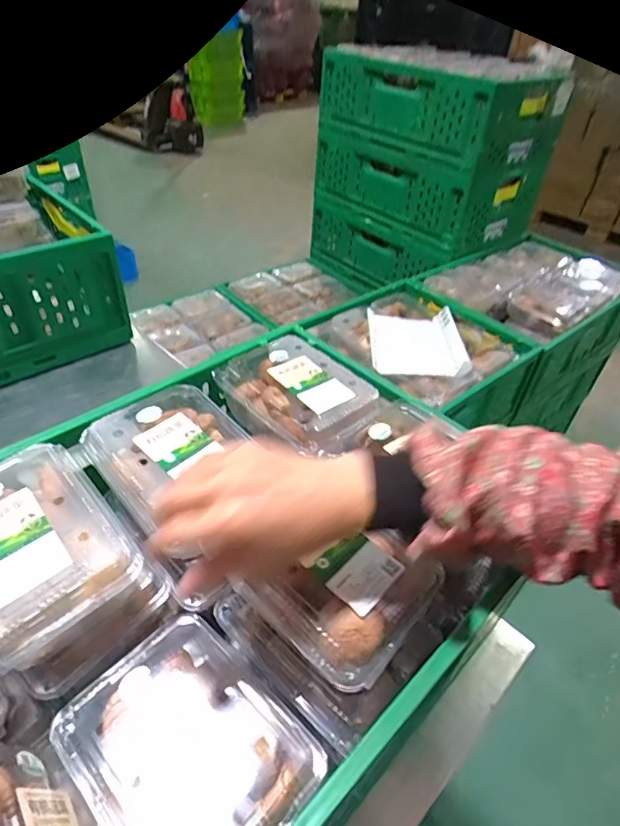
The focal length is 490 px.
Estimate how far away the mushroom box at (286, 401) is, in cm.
56.8
